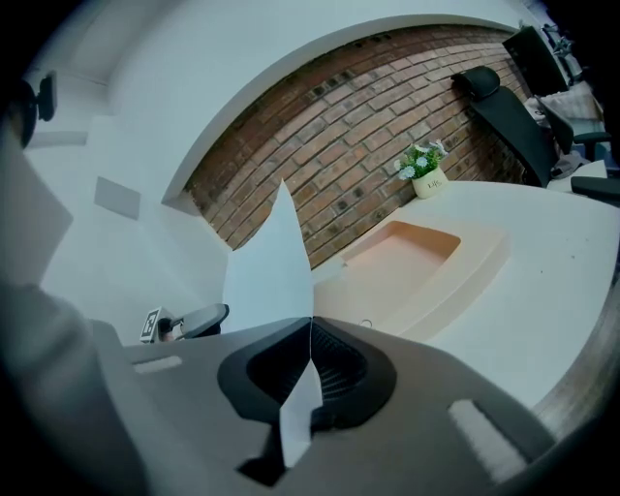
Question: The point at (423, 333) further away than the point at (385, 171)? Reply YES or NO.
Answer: NO

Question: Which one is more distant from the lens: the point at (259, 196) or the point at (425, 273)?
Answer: The point at (259, 196)

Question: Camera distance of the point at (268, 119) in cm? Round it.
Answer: 45 centimeters

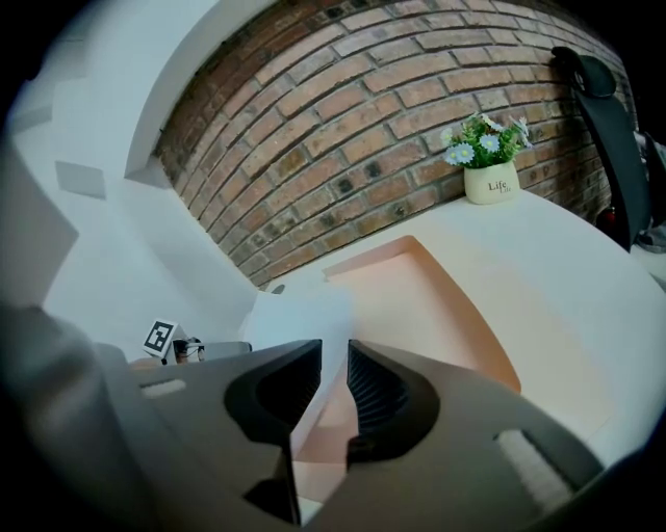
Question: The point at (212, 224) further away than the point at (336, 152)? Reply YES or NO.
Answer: YES

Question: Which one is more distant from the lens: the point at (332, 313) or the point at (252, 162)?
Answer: The point at (252, 162)

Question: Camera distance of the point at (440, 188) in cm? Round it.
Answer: 32 centimeters

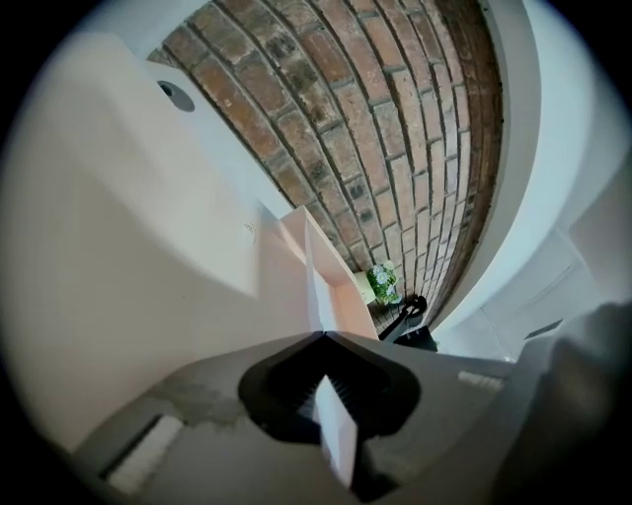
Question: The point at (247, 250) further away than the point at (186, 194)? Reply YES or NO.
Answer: YES

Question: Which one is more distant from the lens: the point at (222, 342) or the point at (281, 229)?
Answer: The point at (281, 229)

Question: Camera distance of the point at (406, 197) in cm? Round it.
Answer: 35 centimeters

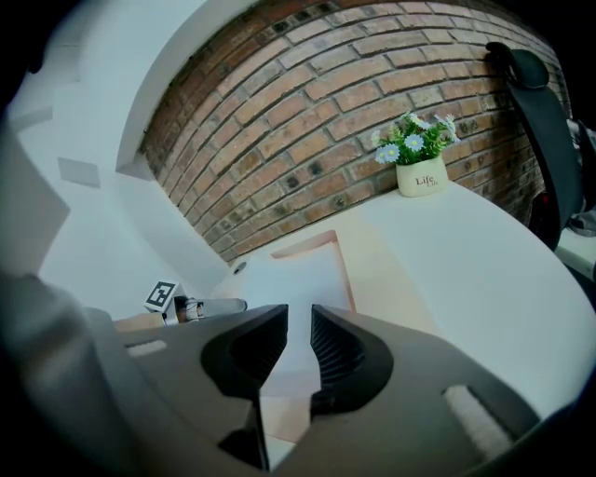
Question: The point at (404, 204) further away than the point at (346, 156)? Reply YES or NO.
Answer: NO

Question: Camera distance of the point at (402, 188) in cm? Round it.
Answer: 29 centimeters

